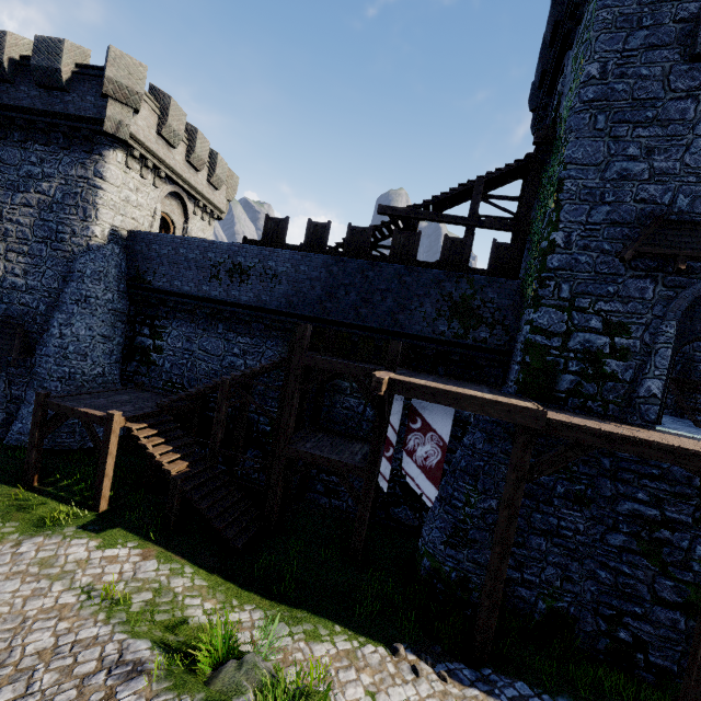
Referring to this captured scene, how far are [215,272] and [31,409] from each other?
963 centimetres

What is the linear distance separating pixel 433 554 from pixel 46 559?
33.4 feet

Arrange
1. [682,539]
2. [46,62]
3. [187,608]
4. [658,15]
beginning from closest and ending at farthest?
[187,608]
[682,539]
[658,15]
[46,62]

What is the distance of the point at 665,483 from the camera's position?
30.0 ft

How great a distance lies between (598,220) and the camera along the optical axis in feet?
33.3

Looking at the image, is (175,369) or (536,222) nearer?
(536,222)

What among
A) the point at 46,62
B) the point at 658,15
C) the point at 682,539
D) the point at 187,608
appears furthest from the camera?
the point at 46,62

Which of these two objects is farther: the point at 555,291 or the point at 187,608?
the point at 555,291

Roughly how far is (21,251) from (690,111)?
24.6 metres

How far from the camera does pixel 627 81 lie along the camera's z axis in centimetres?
1000

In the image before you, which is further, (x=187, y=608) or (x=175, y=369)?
(x=175, y=369)

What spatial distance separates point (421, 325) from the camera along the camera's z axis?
13516mm

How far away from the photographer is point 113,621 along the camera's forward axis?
7.26 m

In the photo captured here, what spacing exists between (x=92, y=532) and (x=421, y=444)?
963 centimetres

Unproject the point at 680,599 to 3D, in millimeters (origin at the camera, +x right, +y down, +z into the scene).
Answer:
(8097, 6110, 8594)

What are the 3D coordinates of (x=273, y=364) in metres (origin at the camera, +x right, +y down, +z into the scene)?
(-2.64, 0.47, 11.96)

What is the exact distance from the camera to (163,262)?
53.4 ft

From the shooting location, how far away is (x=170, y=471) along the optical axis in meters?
10.8

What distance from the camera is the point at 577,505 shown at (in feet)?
31.6

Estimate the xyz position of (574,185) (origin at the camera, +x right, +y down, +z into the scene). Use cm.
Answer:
(663, -488, 1037)

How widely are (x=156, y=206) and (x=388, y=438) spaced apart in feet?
57.6

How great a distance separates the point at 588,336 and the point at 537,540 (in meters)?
5.92

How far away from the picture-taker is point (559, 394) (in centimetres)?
1038
